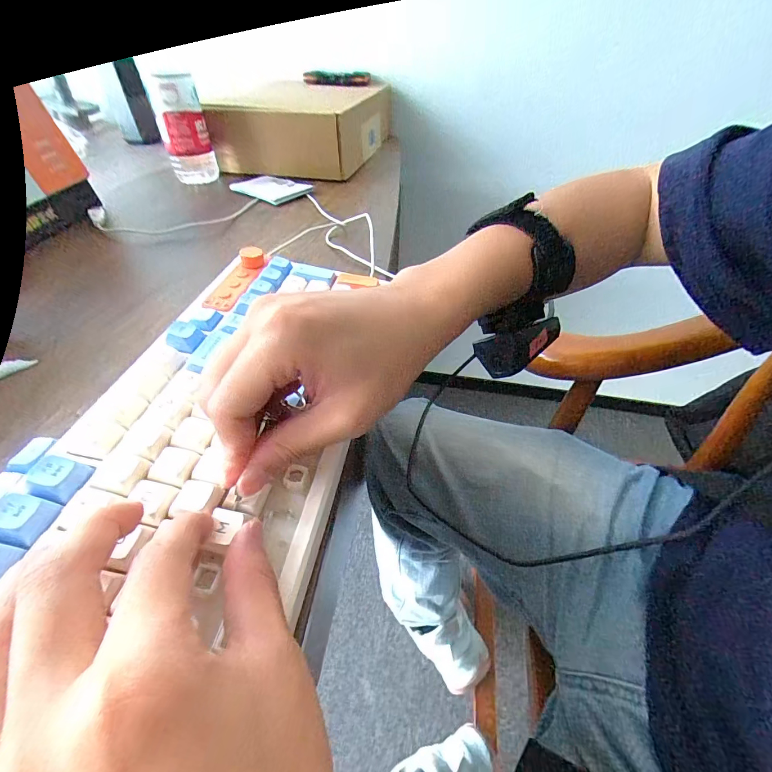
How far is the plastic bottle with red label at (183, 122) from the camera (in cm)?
52.3
